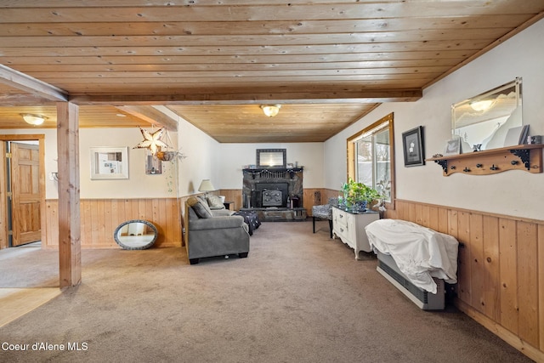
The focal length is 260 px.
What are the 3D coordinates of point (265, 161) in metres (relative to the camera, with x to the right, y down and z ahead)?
(-0.19, -0.60, 8.05)

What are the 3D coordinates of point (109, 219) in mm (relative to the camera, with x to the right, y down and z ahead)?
(-3011, 708, 4875)

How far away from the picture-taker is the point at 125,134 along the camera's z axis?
194 inches

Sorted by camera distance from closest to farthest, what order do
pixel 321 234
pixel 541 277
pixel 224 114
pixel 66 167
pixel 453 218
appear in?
pixel 541 277 < pixel 453 218 < pixel 66 167 < pixel 224 114 < pixel 321 234

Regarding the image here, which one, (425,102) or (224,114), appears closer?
(425,102)

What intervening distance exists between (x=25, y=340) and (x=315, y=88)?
3.36 m

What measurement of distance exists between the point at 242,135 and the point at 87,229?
3932 mm

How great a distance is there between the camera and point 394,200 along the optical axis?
3605 mm

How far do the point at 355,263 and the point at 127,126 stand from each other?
4551mm

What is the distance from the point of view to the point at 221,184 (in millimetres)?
8086

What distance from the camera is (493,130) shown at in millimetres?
2000

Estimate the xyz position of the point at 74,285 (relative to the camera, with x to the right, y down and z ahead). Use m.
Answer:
(-2.26, 1.19, 3.02)

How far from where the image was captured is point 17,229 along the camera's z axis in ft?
16.6

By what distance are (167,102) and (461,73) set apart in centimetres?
292

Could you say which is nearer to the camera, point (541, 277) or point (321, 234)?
point (541, 277)

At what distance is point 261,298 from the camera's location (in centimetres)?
264

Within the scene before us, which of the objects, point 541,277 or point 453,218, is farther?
point 453,218

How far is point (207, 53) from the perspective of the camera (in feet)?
6.67

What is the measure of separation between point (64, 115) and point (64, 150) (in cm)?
39

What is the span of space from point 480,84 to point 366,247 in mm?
2469

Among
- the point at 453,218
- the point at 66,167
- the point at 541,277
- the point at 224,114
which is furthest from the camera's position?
the point at 224,114

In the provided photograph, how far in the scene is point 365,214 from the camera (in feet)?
12.6

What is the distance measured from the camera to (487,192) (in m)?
2.09
